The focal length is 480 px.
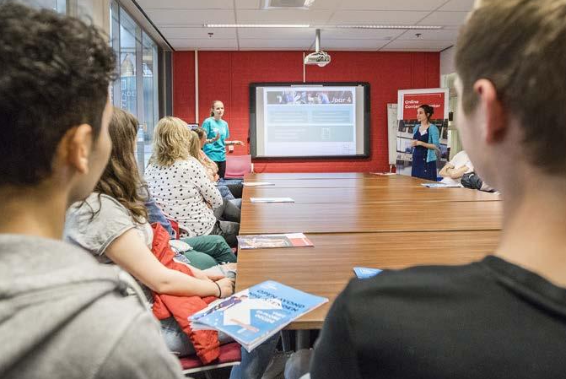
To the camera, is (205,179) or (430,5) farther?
(430,5)

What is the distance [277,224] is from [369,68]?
662 cm

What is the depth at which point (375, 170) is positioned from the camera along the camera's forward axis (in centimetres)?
859

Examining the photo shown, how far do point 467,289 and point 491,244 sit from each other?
1495 millimetres

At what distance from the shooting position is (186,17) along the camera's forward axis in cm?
591

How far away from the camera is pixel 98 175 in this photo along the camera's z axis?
69 centimetres

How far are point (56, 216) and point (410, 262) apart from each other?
1.24 meters

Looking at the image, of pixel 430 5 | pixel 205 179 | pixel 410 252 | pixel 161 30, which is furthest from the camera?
pixel 161 30

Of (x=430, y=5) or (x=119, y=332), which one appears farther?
(x=430, y=5)

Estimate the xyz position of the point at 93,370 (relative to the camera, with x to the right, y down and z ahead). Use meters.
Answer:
(-0.20, 0.19, 0.50)

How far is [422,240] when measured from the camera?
194cm

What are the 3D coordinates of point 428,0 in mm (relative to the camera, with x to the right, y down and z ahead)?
(1592, -2073, 5250)

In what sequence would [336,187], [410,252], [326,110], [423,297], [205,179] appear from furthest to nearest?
1. [326,110]
2. [336,187]
3. [205,179]
4. [410,252]
5. [423,297]

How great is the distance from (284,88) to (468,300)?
26.2 feet

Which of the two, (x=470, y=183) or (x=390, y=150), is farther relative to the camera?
(x=390, y=150)

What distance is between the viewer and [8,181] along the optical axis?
1.89ft

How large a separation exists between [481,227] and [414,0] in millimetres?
3835

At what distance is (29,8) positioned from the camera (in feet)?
1.86

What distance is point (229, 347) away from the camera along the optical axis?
1.48 m

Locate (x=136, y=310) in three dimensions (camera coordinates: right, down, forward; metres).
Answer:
(-0.17, 0.14, 0.55)

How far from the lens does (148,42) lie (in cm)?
694

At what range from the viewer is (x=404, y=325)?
479 millimetres

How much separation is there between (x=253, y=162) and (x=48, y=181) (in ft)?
25.6
